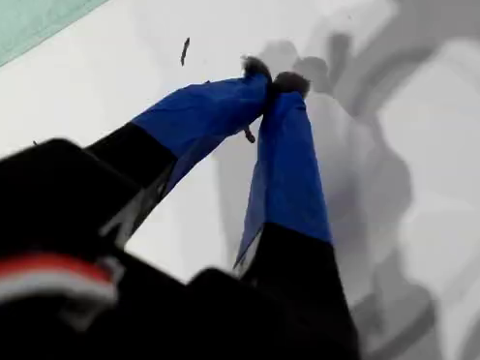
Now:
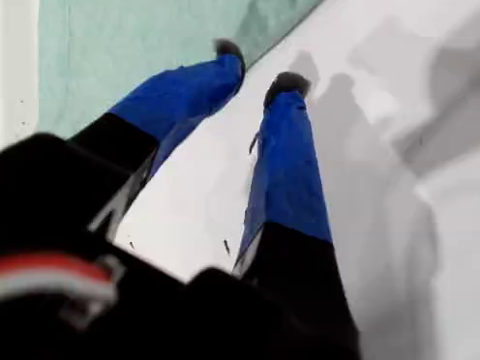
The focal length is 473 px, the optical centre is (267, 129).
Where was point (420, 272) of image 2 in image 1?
[363, 148]
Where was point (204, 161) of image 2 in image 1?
[133, 73]
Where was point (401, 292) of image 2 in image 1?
[346, 171]
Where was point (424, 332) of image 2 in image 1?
[372, 205]
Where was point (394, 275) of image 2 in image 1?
[338, 155]
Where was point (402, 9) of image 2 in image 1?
out of view
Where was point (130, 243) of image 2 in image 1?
hidden
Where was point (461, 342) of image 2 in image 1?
[408, 208]
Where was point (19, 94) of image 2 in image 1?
out of view
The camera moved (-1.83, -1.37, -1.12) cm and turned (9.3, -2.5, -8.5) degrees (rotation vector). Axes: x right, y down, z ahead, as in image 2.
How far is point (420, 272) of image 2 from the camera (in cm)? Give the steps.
Same point in image 1: (363, 148)
Lens distortion: small
With the camera's turn undone = (363, 148) rotated by (-9.3, 2.5, 8.5) degrees = (377, 243)
Disparity in x = 377 − 420 = -43 px
Pixels from centre = 377 − 267 = 110 px
Depth = (focal length × move right − pixels from centre × move ahead) ÷ disparity = (473 × (-1.83) − 110 × (-1.12)) ÷ (-43) = (-865.59 − (-123.2)) ÷ (-43) = -742.39 ÷ (-43) = 17.3 cm
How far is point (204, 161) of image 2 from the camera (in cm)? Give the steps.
Same point in image 1: (133, 73)
Lens distortion: small
With the camera's turn undone = (133, 73) rotated by (-9.3, 2.5, 8.5) degrees = (160, 133)
Disparity in x = 160 − 204 = -44 px
Pixels from centre = 160 − 267 = -107 px
Depth = (focal length × move right − pixels from centre × move ahead) ÷ disparity = (473 × (-1.83) − (-107) × (-1.12)) ÷ (-44) = (-865.59 − 119.84) ÷ (-44) = -985.43 ÷ (-44) = 22.4 cm
